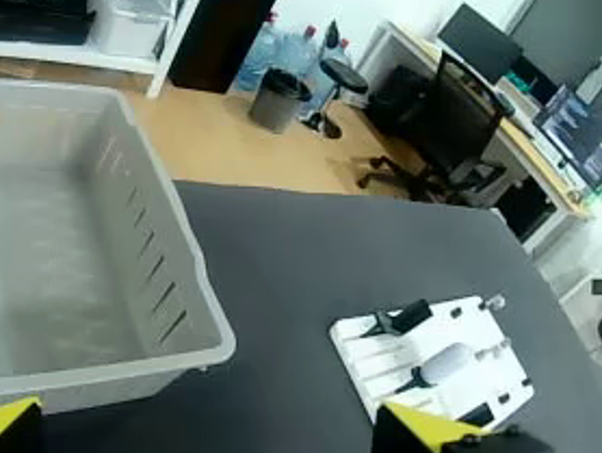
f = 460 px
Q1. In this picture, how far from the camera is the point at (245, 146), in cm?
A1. 211.1 centimetres

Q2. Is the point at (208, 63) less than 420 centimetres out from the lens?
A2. Yep

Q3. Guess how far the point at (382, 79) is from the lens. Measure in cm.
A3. 322.6 centimetres

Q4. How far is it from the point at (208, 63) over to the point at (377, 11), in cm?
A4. 126.8 centimetres

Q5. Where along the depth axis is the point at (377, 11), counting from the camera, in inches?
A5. 107.9 inches

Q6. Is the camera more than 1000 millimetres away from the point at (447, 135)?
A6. Yep

